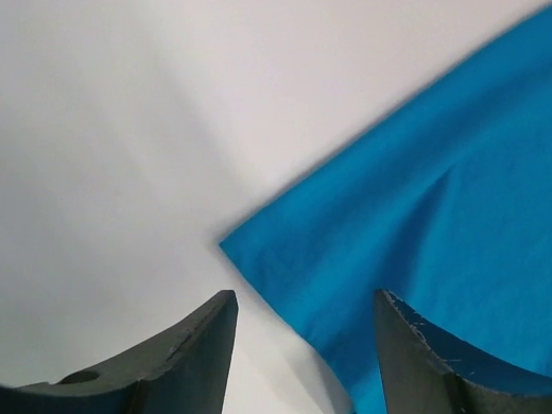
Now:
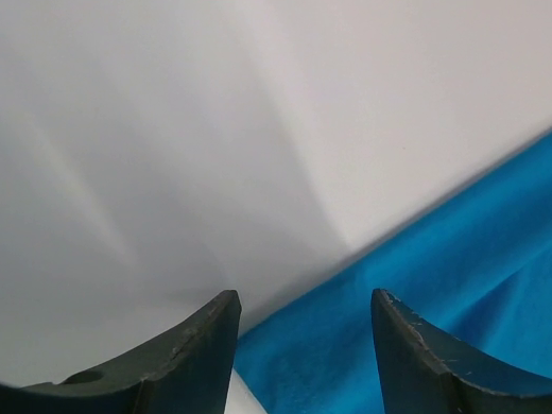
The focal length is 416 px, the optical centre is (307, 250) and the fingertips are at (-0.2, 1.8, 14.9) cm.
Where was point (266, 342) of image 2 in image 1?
[254, 238]
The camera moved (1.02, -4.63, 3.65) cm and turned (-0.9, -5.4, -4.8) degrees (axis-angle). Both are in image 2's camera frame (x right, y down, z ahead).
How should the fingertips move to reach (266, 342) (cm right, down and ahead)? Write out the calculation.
Same point in image 1: (254, 238)
Lens distortion: small
Without the rotation = (254, 238) rotated by (0.9, 5.4, 4.8) degrees = (295, 229)
Parallax in y = 229 − 342 = -113 px
Pixels from centre = 229 − 250 = -21 px
Depth = (focal length × move down − pixels from centre × move ahead) / parallax = (416 × (-4.63) − (-21) × 3.65) / (-113) = (-1926.08 − (-76.65)) / (-113) = -1849.43 / (-113) = 16.4 cm
Right of the camera = (x − centre x) × depth / focal length = (266 − 307) × 16.4 / 416 = -1.6 cm
Down from the camera = (y − centre y) × depth / focal length = (342 − 250) × 16.4 / 416 = 3.6 cm
From the fingertips = (right, down, depth) − fingertips = (-1.6, 3.6, 16.4) − (-0.2, 1.8, 14.9) = (-1.4, 1.8, 1.5) cm
Between the fingers? no
